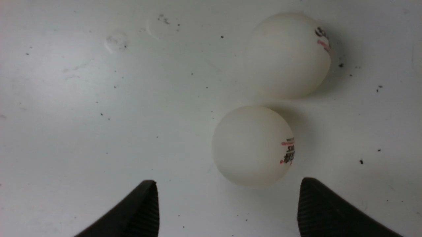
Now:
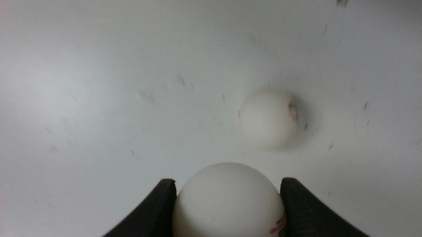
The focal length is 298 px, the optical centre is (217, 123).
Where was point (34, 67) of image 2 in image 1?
out of view
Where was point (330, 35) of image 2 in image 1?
out of view
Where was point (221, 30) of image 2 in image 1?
out of view
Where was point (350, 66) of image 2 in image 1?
out of view
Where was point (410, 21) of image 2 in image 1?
out of view
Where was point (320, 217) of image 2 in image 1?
on the gripper
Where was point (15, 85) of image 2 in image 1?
out of view
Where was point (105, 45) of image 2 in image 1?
out of view
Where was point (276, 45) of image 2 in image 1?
out of view
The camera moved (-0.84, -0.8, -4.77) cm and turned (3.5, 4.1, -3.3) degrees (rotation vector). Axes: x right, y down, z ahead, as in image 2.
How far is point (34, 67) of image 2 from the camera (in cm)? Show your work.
In image 1: out of view, so can't triangulate
Depth ≈ 20.4 cm
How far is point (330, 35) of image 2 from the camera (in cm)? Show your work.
In image 1: out of view, so can't triangulate
Depth ≈ 20.2 cm
